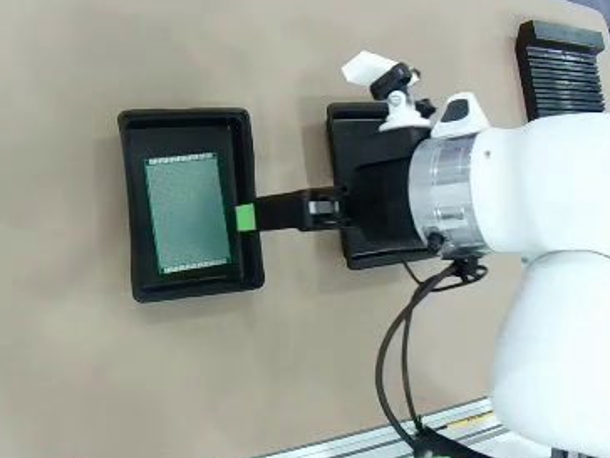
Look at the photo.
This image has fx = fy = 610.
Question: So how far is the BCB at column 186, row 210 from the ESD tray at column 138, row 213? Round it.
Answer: Roughly 6 cm in a straight line.

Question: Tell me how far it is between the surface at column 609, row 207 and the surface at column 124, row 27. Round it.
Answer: Around 50 cm, point to point.

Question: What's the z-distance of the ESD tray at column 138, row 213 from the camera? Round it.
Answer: 57 cm or so.

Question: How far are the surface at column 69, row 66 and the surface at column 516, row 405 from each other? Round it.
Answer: I get 52 cm.

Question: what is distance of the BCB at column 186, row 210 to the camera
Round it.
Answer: I'd say 62 cm.

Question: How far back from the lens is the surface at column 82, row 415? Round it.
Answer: It's roughly 56 cm from the lens.

